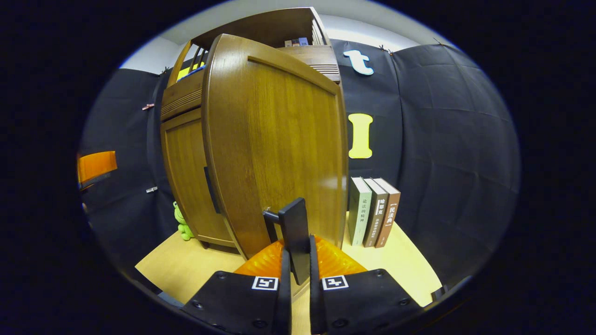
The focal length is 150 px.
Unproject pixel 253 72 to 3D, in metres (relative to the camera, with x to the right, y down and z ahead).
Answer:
(-0.041, -0.100, 0.100)

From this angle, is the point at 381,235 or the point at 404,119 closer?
the point at 381,235

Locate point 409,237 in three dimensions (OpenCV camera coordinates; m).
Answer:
(0.853, 0.584, 0.800)

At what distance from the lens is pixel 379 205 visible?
1.390 feet

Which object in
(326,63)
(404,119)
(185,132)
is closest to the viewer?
(326,63)

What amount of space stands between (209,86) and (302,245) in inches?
6.38

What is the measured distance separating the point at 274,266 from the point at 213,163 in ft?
0.293

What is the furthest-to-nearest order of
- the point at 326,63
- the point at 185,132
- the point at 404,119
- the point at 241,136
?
1. the point at 404,119
2. the point at 185,132
3. the point at 326,63
4. the point at 241,136

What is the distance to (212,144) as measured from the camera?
8.7 centimetres

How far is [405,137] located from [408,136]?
27 mm

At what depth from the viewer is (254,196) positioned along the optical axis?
4.88 inches

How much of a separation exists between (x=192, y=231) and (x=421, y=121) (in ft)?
4.519

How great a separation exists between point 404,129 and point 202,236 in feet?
4.354

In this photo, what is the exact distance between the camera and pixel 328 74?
0.858ft

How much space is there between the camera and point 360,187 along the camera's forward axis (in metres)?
0.497

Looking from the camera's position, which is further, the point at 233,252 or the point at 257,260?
the point at 233,252

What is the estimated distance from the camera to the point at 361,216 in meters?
0.471

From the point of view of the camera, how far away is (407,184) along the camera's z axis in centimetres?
86.6

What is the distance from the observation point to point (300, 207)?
119mm

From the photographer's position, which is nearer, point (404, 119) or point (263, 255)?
point (263, 255)

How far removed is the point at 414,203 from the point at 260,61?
116.9 cm

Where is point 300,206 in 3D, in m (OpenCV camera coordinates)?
(0.001, 0.033, 0.120)

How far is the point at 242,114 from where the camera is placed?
0.104m
